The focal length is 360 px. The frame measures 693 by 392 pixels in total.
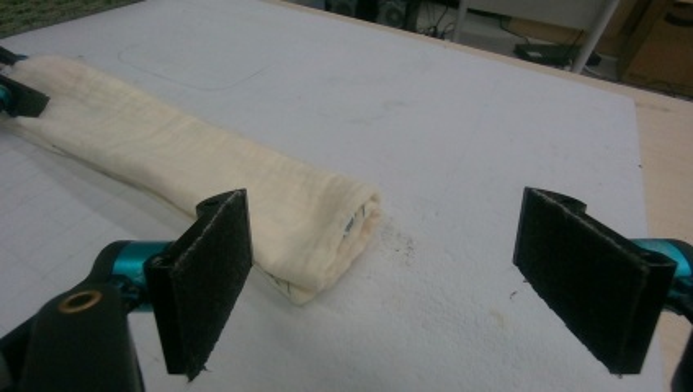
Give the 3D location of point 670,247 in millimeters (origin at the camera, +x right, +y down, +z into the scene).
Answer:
(68, 11, 73)

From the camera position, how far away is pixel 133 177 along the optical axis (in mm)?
202

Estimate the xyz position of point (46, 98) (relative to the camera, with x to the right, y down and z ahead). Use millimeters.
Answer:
(-221, -72, 260)

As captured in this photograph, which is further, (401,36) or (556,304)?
(401,36)

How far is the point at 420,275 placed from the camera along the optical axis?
0.188 meters

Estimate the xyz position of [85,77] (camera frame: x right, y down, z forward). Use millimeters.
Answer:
(-199, -90, 270)

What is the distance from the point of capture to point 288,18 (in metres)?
0.449

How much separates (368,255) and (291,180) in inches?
2.53

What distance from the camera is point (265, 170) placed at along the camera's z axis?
21.7cm

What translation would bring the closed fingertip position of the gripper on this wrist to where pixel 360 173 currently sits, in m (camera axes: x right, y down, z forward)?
(0.001, -0.021, 0.131)

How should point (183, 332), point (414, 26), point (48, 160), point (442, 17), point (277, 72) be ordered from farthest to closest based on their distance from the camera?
point (442, 17), point (414, 26), point (277, 72), point (48, 160), point (183, 332)

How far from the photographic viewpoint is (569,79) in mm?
396

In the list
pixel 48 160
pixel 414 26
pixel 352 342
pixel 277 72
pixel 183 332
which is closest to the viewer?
pixel 183 332

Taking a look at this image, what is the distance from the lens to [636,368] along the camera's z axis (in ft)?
0.226

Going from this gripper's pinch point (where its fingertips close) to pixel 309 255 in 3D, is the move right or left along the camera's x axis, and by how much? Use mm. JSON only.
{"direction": "left", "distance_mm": 26}

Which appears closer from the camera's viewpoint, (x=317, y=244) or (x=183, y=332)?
(x=183, y=332)

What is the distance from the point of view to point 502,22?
2445 mm

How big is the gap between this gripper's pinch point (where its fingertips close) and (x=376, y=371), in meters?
0.080

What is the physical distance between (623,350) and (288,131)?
241 mm

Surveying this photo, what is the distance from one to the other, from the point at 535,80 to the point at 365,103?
188 millimetres

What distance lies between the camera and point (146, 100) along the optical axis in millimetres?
257

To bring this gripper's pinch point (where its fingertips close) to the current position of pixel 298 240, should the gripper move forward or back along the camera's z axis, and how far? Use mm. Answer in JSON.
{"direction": "forward", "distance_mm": 68}

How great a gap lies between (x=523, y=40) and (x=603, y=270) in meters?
2.637

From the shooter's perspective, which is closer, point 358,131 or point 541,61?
point 358,131

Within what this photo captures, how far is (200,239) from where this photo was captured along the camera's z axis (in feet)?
0.240

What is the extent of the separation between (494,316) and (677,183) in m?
0.202

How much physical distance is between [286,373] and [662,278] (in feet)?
0.439
